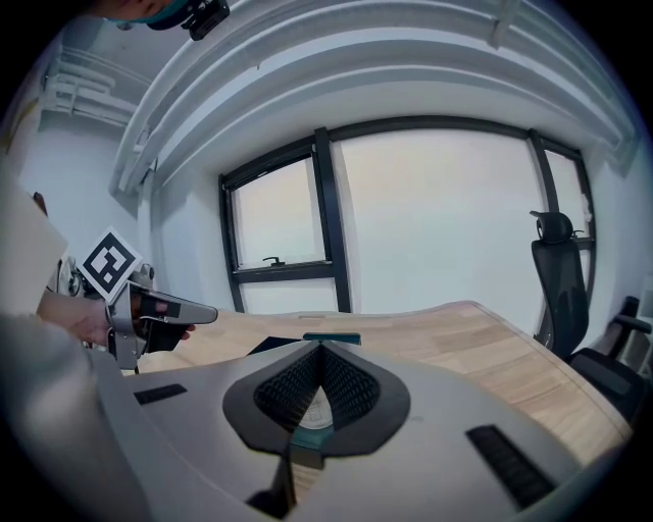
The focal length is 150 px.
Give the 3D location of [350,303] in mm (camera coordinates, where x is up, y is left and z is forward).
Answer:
(-224, -143, 858)

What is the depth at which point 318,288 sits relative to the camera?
95.2 cm

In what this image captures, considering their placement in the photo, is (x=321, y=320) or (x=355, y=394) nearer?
(x=355, y=394)

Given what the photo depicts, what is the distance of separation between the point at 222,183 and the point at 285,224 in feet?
2.187

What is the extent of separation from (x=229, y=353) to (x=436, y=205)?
3.748 ft

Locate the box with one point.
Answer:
[330,337]

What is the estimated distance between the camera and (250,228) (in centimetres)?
105.8

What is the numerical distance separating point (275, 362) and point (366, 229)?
0.861m

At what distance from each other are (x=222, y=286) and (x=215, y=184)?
797 millimetres

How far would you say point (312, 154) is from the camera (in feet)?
2.664

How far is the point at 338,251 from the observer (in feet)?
2.729

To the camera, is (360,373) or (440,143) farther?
(440,143)

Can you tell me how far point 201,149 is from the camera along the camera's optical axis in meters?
0.752

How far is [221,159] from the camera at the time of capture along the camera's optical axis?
83.6 centimetres

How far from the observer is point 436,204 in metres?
0.724

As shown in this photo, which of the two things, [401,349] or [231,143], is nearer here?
[401,349]

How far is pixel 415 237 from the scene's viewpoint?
30.78 inches

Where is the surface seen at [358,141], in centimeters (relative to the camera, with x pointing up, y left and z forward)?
(75.3, -20.3, 78.9)
